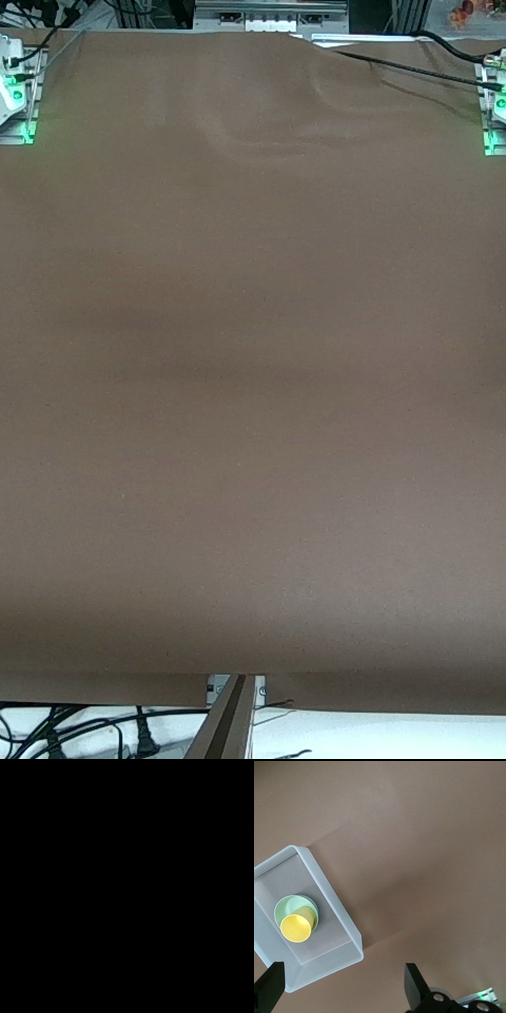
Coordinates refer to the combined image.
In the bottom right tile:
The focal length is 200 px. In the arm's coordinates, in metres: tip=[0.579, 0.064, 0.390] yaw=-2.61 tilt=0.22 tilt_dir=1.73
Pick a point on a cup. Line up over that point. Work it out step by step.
Cup: at (298, 927)
Spot straight below the gripper: (366, 869)
Offset right in the picture ~ -0.171 m
Offset up in the picture ~ -0.134 m
Picture right, in the arm's axes = (cos(yaw), sin(yaw)) = (cos(-2.61), sin(-2.61)) = (-0.862, -0.507)
Picture up, in the arm's axes = (-sin(yaw), cos(yaw)) = (0.507, -0.862)
Move = offset right * picture right + offset up * picture up = -0.171 * (-0.862, -0.507) + (-0.134) * (0.507, -0.862) = (0.079, 0.202) m
New position = tip + move = (0.579, 0.064) + (0.079, 0.202) = (0.658, 0.266) m
Distance to move = sqrt(0.079**2 + 0.202**2) = 0.217 m
Lined up before moving (within 0.02 m)? 0.217 >= 0.02, so no
